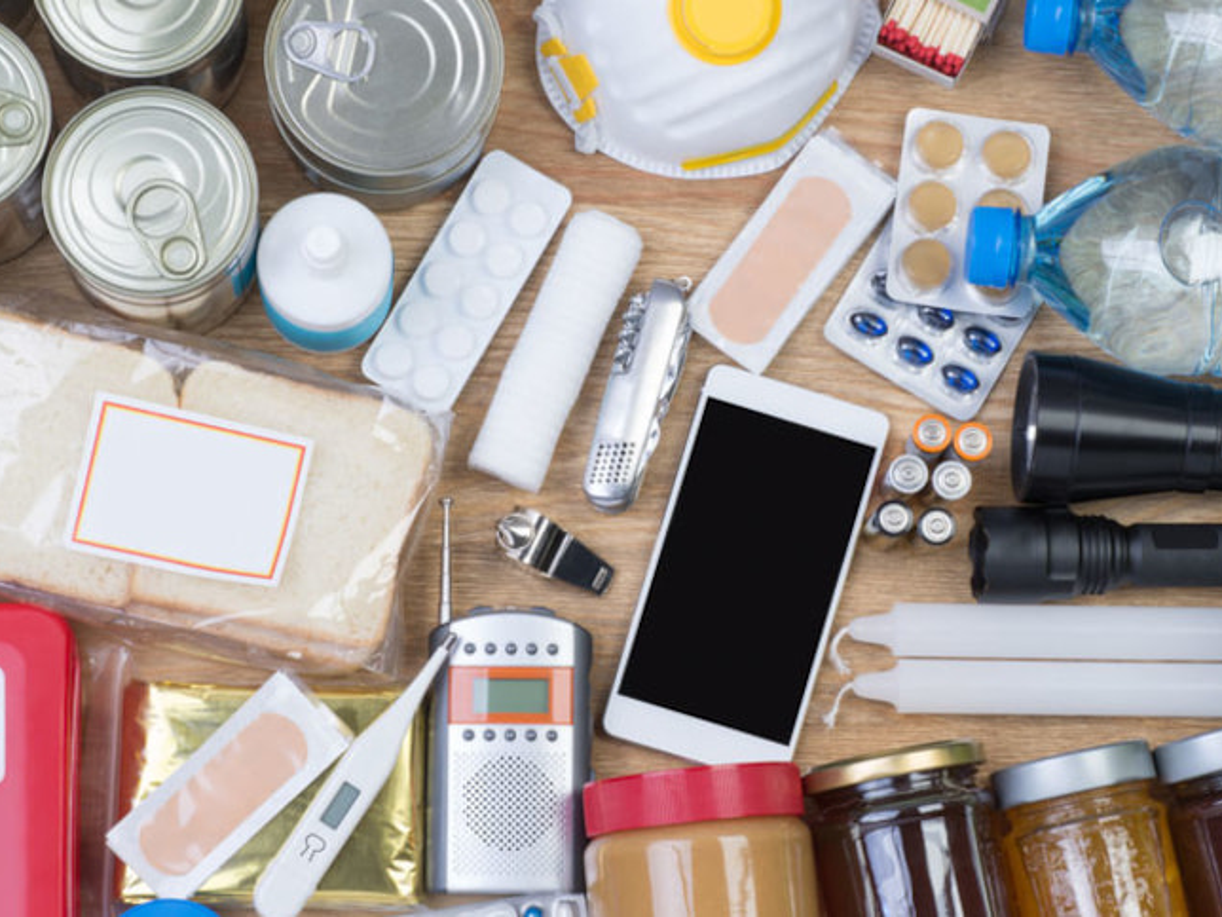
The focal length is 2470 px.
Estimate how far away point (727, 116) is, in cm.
91.1
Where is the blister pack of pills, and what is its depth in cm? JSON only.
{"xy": [467, 281], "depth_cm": 91.8}
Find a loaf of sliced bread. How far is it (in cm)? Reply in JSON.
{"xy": [327, 524], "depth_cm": 88.5}
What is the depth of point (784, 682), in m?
0.911
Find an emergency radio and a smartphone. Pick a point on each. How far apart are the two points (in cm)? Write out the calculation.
Emergency radio: pixel (507, 750), depth ≈ 87.8 cm
Smartphone: pixel (744, 572), depth ≈ 91.5 cm
Offset across the image ≈ 10.5 cm
Depth offset = 91.5 - 87.8 = 3.7 cm
Straight-line distance = √(offset across the image² + depth offset²) = √(10.5² + 3.7²) = 11.1 cm
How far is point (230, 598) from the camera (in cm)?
87.9
